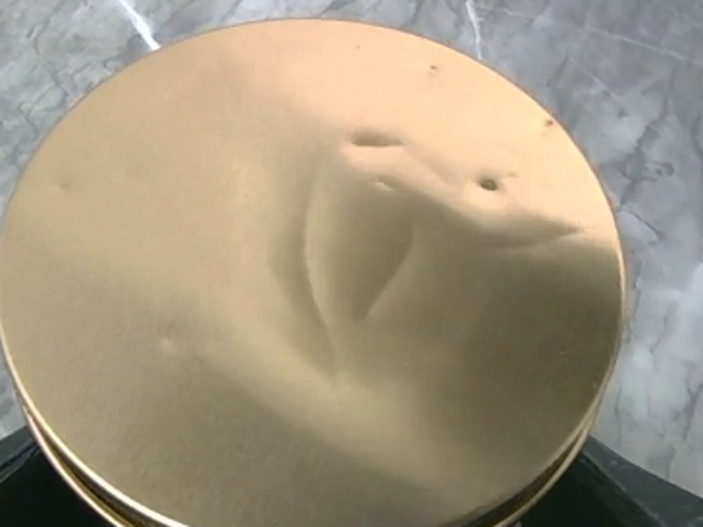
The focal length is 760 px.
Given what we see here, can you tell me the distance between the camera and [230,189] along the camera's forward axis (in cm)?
10.1

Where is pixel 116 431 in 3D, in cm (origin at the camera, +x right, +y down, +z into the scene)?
(-2.6, 1.9, 8.3)

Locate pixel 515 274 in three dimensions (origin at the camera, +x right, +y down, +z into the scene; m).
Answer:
(0.021, 0.001, 0.096)

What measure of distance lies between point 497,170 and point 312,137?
1.02 inches

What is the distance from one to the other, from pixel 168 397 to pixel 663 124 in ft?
0.540

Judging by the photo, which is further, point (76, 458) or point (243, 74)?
point (243, 74)

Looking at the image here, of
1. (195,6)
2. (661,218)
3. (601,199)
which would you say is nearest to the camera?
(601,199)

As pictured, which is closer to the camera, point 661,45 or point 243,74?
point 243,74

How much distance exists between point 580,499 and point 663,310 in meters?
0.086

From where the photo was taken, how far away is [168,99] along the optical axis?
0.109 m

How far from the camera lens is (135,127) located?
0.106m

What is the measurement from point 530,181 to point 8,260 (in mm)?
69

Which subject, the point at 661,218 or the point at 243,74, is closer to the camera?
the point at 243,74

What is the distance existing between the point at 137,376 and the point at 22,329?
0.052ft

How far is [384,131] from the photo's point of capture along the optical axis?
0.352 feet

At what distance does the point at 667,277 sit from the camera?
0.584 feet

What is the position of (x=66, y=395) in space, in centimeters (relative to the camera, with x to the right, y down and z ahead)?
(-3.3, 1.5, 8.5)

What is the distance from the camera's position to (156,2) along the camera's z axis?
0.213 metres

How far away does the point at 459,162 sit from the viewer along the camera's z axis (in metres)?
0.105

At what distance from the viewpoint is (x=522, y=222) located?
100 millimetres

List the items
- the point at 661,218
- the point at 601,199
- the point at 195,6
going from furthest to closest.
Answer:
1. the point at 195,6
2. the point at 661,218
3. the point at 601,199

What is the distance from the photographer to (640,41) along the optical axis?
217mm

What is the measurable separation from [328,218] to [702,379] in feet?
0.357
